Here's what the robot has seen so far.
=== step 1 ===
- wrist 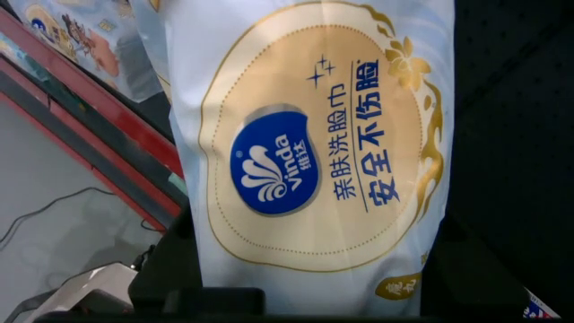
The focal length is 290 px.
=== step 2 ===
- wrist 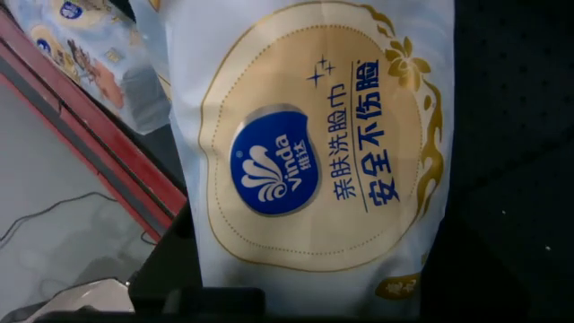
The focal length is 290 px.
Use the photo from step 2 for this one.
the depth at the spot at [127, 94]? 12.9 in
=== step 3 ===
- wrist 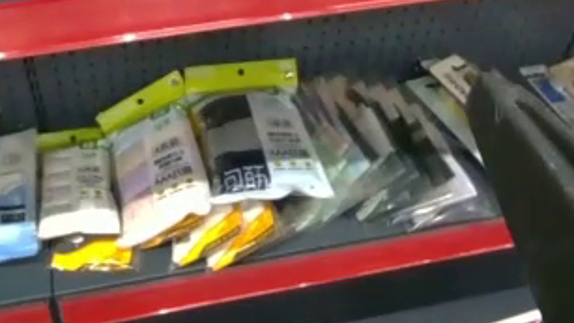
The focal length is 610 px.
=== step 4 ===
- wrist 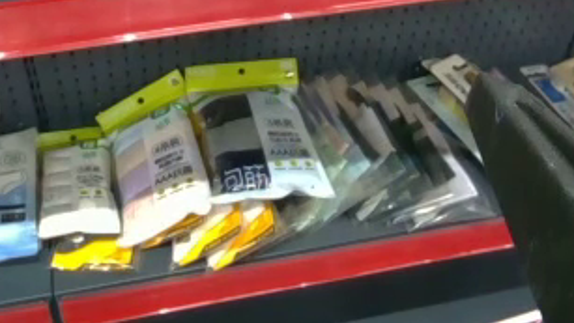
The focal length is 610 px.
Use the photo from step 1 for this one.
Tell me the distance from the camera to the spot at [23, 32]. 18.6 in
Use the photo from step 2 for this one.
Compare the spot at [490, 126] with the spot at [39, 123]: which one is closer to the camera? the spot at [490, 126]
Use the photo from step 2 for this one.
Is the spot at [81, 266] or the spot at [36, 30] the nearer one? the spot at [36, 30]
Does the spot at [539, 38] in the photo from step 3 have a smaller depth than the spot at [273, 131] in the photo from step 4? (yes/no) no
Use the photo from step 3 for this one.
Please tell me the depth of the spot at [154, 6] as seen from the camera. 16.6 in
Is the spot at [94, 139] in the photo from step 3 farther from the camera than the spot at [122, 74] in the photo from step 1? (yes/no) yes
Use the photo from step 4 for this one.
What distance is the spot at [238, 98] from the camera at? 31.0 in
